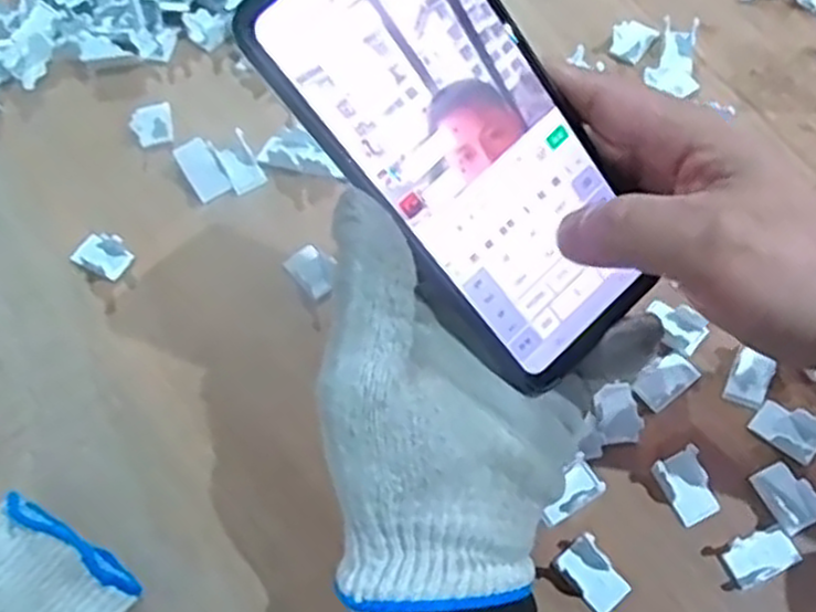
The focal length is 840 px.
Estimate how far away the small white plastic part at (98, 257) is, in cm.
43.0
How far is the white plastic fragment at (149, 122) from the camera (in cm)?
46.2
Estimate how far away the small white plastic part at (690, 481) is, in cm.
36.4
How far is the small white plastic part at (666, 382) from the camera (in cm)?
39.0
